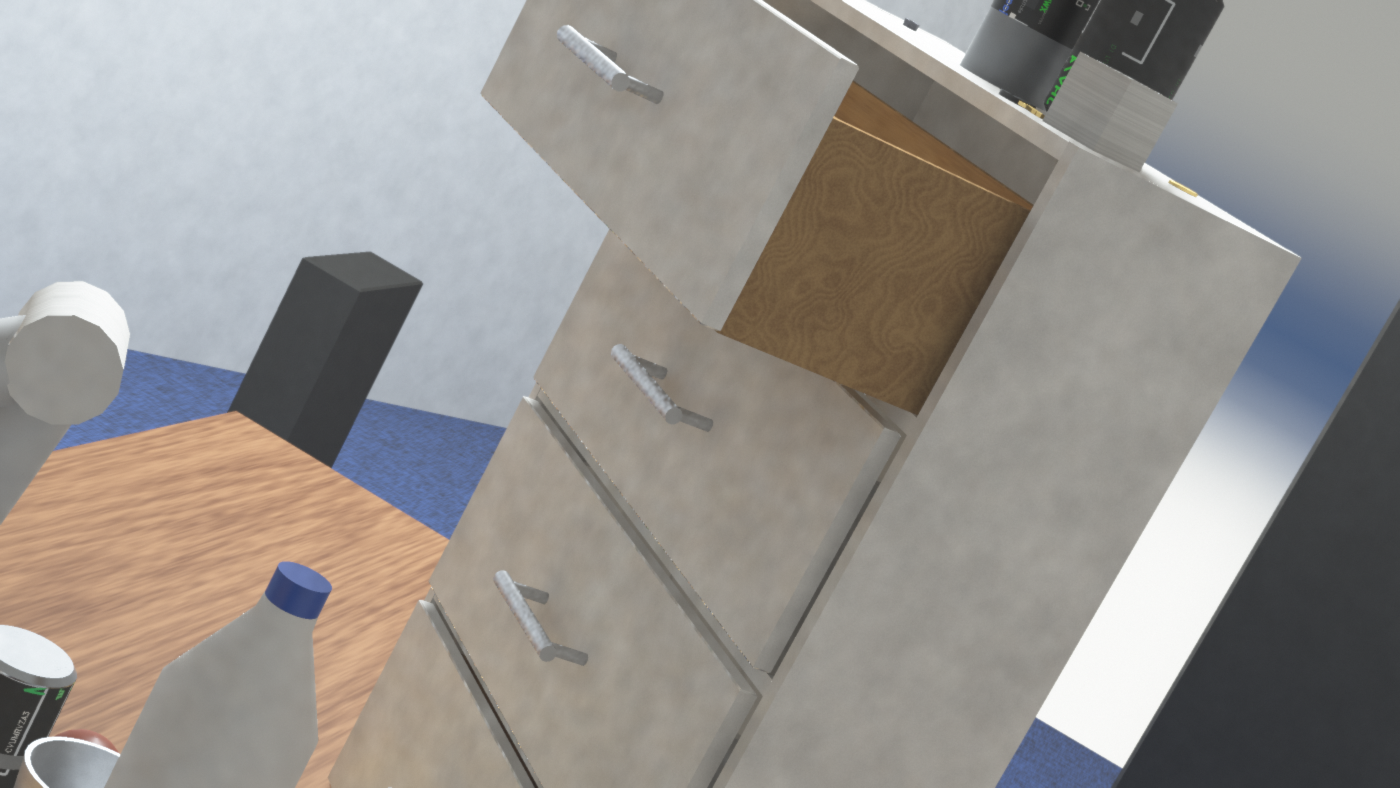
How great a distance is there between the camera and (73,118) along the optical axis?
187.89 inches

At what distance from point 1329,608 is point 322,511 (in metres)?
2.40

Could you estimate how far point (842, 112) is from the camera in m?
1.56

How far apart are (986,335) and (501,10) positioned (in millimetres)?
4153

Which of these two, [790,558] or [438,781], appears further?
[438,781]

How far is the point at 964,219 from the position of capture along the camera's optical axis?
129.9 centimetres

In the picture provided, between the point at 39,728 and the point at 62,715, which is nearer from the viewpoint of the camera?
the point at 39,728

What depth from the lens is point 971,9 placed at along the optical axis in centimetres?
638.0

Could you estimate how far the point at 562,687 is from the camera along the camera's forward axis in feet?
5.04

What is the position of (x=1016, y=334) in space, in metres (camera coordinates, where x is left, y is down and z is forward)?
(-0.168, -0.032, 1.316)

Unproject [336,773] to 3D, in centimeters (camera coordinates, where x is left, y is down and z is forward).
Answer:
(26.1, 27.2, 177.9)

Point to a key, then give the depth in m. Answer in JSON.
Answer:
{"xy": [1021, 103], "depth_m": 1.397}

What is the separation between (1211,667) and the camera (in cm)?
432.8

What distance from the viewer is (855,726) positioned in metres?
1.38

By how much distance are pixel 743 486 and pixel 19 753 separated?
458 mm

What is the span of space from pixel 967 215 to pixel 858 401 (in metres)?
0.13

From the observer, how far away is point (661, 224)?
1341 mm

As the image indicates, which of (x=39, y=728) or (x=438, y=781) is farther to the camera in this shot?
(x=438, y=781)
